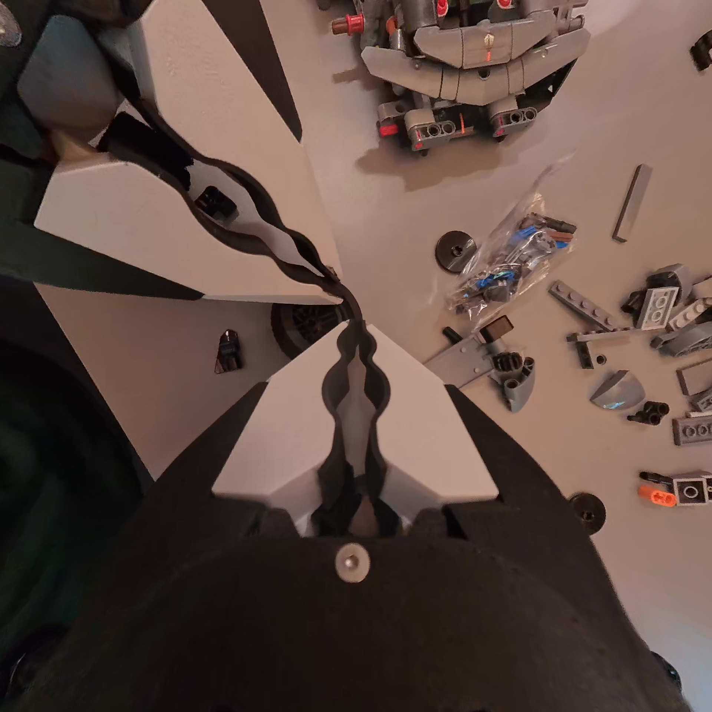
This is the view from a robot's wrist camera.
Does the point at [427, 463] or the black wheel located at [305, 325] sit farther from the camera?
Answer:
The black wheel located at [305, 325].
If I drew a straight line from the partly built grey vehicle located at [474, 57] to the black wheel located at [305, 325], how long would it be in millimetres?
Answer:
Roughly 145mm.
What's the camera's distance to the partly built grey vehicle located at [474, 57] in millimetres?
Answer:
Roughly 136mm.
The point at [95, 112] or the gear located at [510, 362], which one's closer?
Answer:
The point at [95, 112].
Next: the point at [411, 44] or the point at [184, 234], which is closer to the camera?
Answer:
The point at [184, 234].
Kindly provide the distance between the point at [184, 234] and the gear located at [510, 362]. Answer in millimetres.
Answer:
Roughly 151mm.
